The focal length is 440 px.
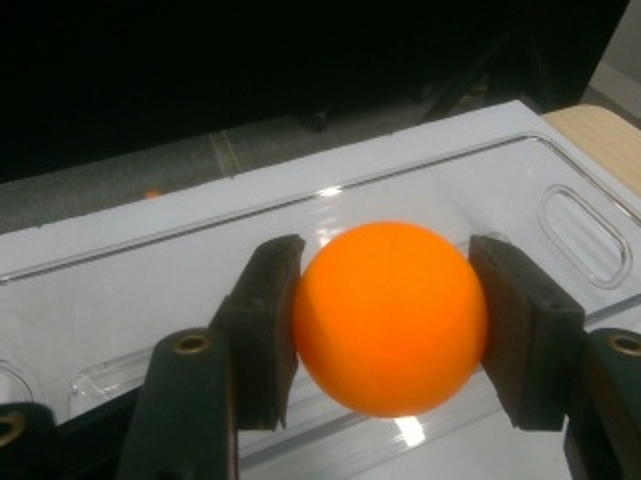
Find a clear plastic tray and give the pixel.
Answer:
(613, 235)

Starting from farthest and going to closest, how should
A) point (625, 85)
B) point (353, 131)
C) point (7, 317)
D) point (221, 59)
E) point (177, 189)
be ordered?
point (625, 85)
point (353, 131)
point (177, 189)
point (221, 59)
point (7, 317)

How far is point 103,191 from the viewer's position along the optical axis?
1.261 m

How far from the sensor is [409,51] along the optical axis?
4.116 ft

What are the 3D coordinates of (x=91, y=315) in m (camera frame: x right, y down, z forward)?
(-0.100, 0.033, 0.196)

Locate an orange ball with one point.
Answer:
(389, 317)

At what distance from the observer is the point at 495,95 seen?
1.373m

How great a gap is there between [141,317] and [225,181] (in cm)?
12.9

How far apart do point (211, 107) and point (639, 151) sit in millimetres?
1064

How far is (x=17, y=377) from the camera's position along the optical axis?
0.175 m

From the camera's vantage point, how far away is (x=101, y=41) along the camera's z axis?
977 millimetres

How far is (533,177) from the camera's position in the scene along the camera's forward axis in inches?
8.74

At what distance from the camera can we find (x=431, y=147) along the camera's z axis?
326 mm

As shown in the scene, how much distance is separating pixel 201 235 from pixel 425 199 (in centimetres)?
11.2

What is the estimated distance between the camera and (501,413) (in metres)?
0.196

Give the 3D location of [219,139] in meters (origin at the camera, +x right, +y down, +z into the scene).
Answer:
(-0.315, -0.317, 1.385)

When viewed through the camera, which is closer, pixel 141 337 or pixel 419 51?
pixel 141 337

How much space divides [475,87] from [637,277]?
1412mm

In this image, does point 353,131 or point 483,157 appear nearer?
point 483,157
